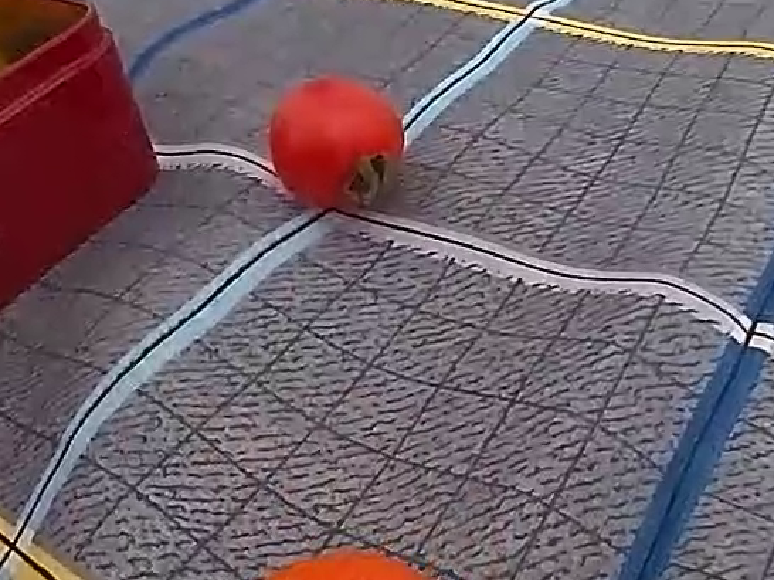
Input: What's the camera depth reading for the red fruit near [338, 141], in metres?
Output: approx. 0.186 meters
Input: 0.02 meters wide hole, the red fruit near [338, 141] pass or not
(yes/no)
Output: no
